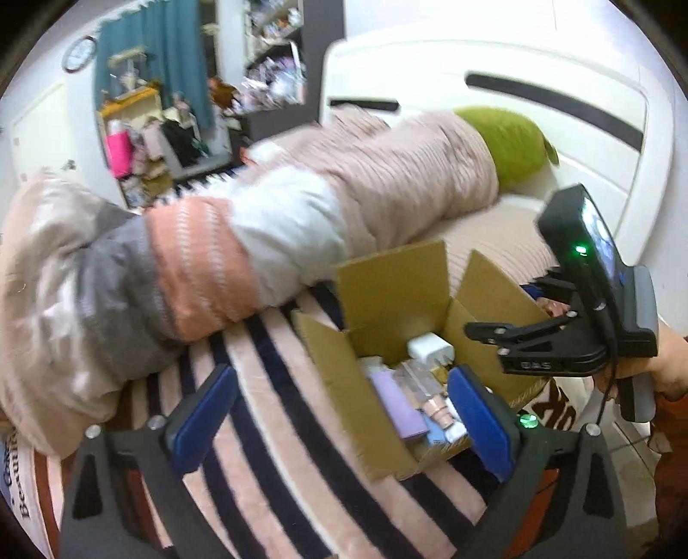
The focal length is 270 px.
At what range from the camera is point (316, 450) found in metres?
0.270

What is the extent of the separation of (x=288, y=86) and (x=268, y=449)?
1652 mm

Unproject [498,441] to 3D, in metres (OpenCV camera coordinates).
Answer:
(0.050, 0.049, 0.064)

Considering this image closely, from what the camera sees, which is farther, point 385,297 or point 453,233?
point 453,233

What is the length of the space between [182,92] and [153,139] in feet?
1.903

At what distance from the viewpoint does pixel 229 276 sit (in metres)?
0.328

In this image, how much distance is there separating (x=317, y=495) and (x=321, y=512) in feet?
0.075

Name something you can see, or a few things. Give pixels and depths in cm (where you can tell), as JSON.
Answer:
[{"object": "green pillow", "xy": [512, 146], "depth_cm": 42.7}, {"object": "open cardboard box", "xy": [394, 280], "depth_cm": 26.6}, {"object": "white headboard", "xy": [559, 65]}]

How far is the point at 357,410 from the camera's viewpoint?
17.2 cm

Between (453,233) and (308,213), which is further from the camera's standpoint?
(453,233)

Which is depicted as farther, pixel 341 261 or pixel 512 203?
pixel 512 203

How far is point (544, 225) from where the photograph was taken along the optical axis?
117 millimetres

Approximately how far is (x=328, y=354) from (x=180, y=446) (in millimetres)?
147

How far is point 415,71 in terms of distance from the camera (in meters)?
0.652

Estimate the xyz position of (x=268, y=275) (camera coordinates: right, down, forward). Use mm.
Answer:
(-104, -20, 353)

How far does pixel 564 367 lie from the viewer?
0.403 ft

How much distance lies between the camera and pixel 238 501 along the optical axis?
21.4 centimetres

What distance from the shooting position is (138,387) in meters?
0.319
